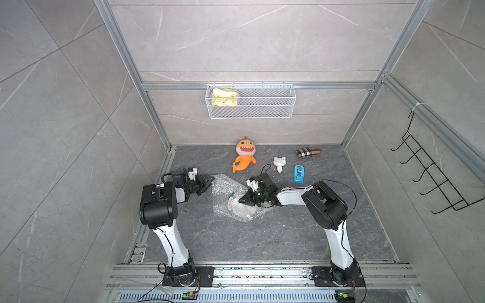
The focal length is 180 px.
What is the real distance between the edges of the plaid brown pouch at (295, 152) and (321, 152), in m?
0.17
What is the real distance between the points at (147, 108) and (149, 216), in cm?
71.1
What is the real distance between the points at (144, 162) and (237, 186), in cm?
51.6
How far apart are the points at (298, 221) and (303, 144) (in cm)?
55.5
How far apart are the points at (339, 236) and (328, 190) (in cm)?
14.7
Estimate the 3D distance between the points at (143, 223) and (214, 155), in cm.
69.4
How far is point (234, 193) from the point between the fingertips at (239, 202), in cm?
4.9
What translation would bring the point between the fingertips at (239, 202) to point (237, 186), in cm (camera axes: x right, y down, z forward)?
-0.9, -8.0, 1.7
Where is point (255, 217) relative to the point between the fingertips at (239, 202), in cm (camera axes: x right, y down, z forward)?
8.3, 6.0, -5.5
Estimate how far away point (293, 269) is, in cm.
78.0
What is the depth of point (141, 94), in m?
0.94
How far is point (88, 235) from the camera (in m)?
0.65
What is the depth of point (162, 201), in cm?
56.0
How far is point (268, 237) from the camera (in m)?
0.85
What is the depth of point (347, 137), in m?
1.20
